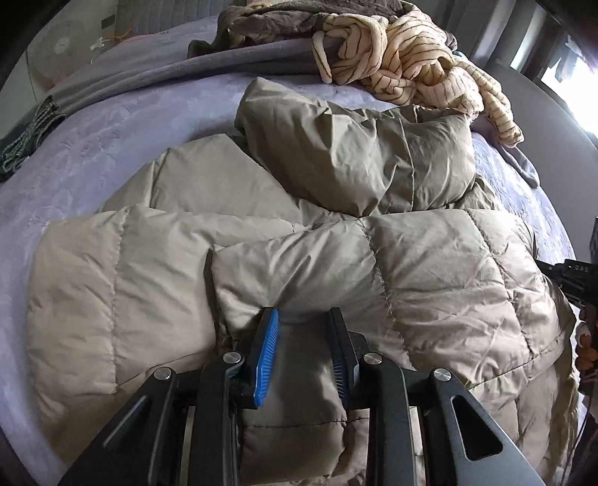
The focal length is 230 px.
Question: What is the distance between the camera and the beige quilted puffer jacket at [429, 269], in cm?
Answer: 11.6 cm

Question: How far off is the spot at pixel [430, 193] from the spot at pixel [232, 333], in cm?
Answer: 16.9 cm

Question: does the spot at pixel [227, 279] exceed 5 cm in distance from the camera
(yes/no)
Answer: yes

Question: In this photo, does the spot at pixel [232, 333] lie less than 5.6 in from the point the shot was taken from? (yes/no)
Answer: yes

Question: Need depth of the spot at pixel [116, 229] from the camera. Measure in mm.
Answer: 95 mm

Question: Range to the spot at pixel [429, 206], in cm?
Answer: 16.0 cm

